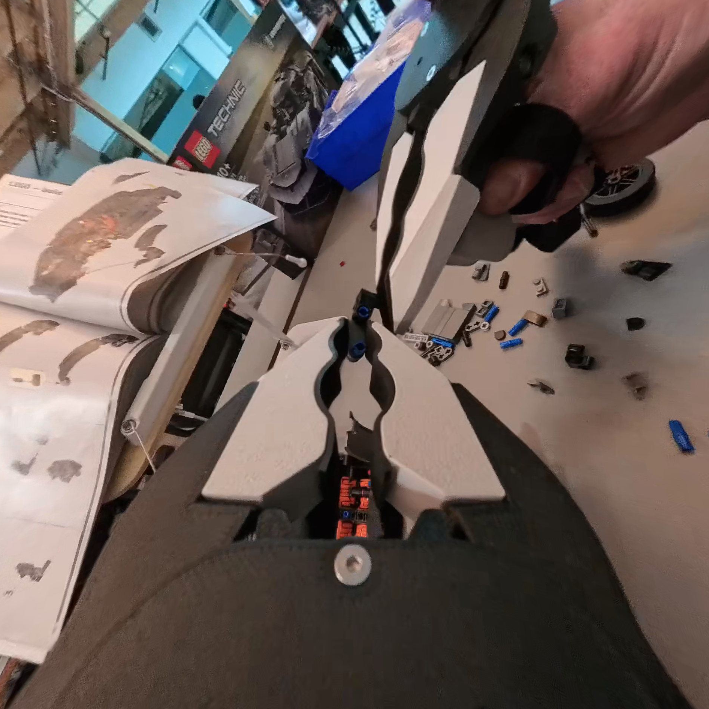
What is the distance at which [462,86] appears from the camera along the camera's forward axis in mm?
116

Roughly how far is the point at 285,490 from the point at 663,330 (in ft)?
0.78

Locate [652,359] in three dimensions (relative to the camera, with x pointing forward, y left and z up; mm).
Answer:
(179, -178, -3)

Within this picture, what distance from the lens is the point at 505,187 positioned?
0.12 metres

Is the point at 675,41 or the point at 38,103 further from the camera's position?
the point at 38,103

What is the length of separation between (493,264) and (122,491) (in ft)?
1.30

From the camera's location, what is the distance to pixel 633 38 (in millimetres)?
110

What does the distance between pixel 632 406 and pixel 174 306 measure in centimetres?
37.2

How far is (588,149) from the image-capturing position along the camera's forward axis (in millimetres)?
154

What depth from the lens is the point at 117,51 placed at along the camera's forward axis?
15.770 feet

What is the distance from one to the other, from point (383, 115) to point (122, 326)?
0.46 meters

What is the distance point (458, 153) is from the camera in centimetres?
10.9

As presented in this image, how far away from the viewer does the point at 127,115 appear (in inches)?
197.74

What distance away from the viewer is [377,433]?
0.08 meters

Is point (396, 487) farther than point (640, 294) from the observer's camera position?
No

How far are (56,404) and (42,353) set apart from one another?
0.167 ft

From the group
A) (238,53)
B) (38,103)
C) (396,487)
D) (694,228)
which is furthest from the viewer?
(38,103)

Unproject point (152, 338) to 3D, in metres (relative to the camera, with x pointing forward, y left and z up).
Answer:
(0.287, 0.191, 0.015)

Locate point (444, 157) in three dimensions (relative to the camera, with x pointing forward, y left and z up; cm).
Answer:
(11.5, -3.5, 7.5)

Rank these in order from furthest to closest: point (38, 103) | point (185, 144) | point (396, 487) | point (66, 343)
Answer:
point (38, 103), point (185, 144), point (66, 343), point (396, 487)

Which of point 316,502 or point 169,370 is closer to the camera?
point 316,502

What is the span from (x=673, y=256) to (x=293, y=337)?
0.43m

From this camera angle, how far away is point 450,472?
0.07m
